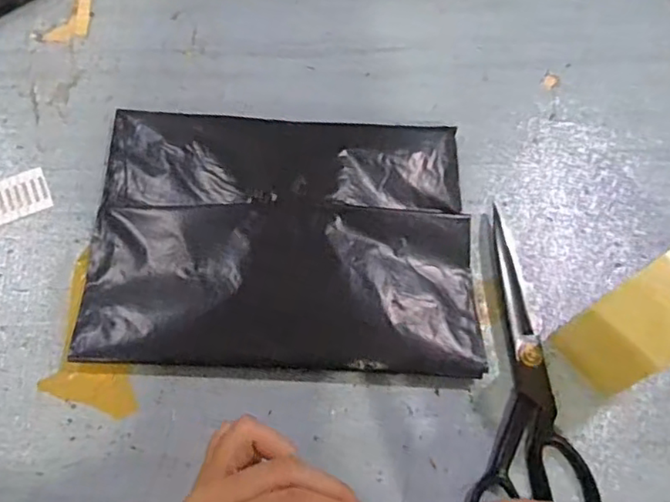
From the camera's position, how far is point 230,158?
459mm

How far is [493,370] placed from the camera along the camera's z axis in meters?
0.430

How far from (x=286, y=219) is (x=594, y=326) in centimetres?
21.2

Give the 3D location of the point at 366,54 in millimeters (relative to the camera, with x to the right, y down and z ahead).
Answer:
(28, -174, 538)

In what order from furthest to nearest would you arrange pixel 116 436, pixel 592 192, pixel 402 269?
pixel 592 192
pixel 402 269
pixel 116 436

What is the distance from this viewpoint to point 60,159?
0.468 metres

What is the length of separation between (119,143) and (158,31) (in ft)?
0.417

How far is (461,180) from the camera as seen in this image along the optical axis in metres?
0.487

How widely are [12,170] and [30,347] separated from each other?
0.485ft

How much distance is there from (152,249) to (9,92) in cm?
20.1

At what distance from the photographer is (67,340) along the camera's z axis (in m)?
0.411

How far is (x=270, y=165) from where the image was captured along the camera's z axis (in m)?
0.452

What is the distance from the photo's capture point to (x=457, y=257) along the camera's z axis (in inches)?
17.77

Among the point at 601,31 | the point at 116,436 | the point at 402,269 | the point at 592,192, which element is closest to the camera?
the point at 116,436

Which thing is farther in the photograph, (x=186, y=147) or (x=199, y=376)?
(x=186, y=147)

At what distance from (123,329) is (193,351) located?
0.052m

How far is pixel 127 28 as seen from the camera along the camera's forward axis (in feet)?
1.726

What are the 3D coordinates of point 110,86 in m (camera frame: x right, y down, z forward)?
(-0.189, -0.139, 0.498)

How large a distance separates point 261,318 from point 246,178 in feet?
0.354

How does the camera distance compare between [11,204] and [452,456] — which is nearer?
[452,456]

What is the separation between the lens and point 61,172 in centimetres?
46.3

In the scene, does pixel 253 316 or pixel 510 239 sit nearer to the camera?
pixel 253 316

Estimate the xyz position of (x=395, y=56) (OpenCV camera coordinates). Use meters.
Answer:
(0.053, -0.172, 0.538)
